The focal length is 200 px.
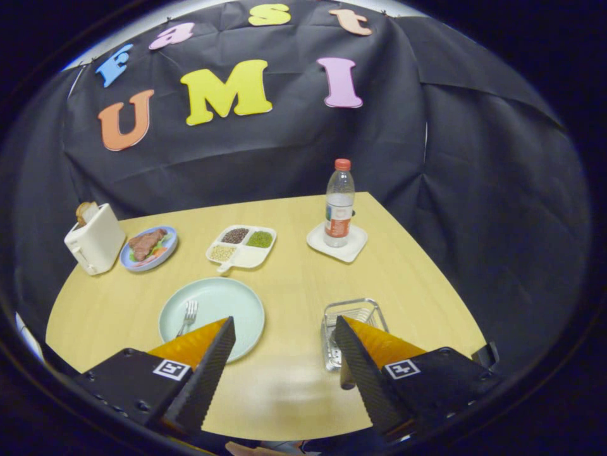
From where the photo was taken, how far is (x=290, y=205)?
697 millimetres

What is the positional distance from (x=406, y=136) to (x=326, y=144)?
384mm

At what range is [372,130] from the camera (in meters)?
0.755

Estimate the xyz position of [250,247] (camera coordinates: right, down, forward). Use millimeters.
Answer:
(-128, 54, 483)

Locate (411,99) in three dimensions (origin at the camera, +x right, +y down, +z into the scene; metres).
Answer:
(0.504, -0.674, 0.634)

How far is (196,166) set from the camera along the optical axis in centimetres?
72.6

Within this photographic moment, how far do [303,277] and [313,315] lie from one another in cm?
10.2

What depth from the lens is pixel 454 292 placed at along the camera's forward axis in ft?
1.077

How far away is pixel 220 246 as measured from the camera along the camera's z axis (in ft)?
1.588

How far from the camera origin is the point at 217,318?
30.8 cm

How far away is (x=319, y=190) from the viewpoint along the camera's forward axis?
0.895 metres

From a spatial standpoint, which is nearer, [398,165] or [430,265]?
[430,265]

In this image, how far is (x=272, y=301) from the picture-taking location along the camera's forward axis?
356mm

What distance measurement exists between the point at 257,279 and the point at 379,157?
77.9cm

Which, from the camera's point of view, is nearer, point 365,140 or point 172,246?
point 172,246

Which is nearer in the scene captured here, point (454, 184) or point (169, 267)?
point (169, 267)

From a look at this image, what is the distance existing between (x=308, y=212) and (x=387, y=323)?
1.492 ft
